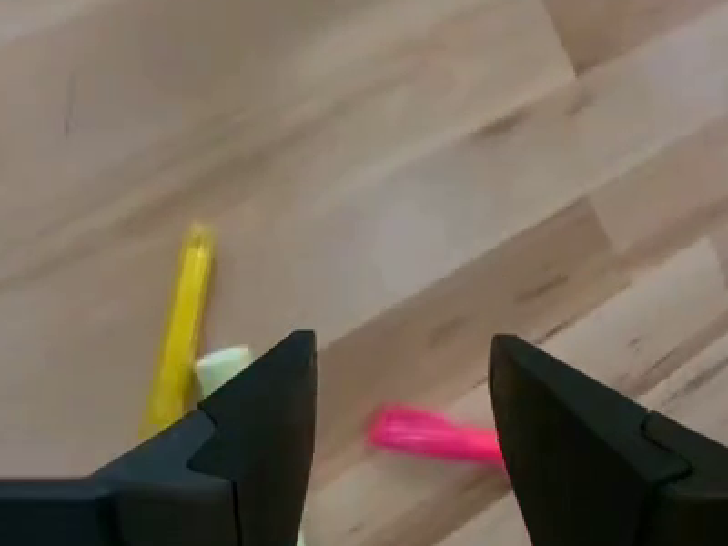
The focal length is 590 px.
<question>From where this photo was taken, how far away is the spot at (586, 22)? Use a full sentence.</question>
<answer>The depth of the spot at (586, 22) is 24.9 centimeters.</answer>
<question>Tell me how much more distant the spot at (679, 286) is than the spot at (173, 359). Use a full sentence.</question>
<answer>In this image, the spot at (679, 286) is behind the spot at (173, 359) by roughly 7.4 centimeters.</answer>
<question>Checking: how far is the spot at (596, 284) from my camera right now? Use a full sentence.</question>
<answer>Measured from the camera, the spot at (596, 284) is 25.0 centimeters away.</answer>
